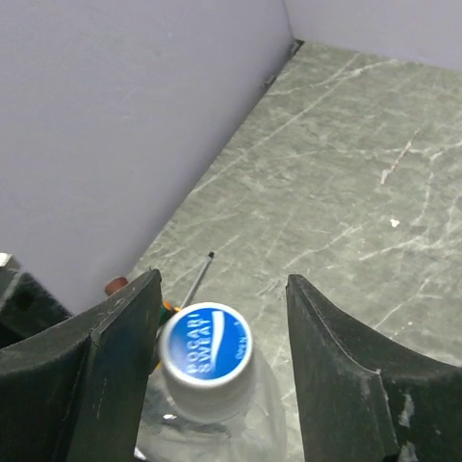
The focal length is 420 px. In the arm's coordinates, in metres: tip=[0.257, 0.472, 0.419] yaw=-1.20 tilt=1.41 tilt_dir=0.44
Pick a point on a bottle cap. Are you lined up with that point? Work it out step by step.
Bottle cap: pixel (205, 339)
Spot straight below the gripper: (376, 412)
Error right in the picture ≈ -0.002 m
Error up in the picture ≈ -0.023 m, ignoring height (the point only appears above the landing spot because of the viewpoint)
Picture right, in the arm's axes = (cos(yaw), sin(yaw)) = (cos(-1.20), sin(-1.20)) = (0.362, -0.932)
Picture up, in the arm's axes = (-sin(yaw), cos(yaw)) = (0.932, 0.362)
Move = error right * picture right + error up * picture up = -0.002 * (0.362, -0.932) + (-0.023) * (0.932, 0.362) = (-0.022, -0.006) m
New position = tip + move = (0.257, 0.472) + (-0.022, -0.006) = (0.235, 0.466) m
Length of the move = sqrt((-0.022)^2 + (-0.006)^2) = 0.023 m
Lined up (within 0.02 m)? 0.023 >= 0.02, so no
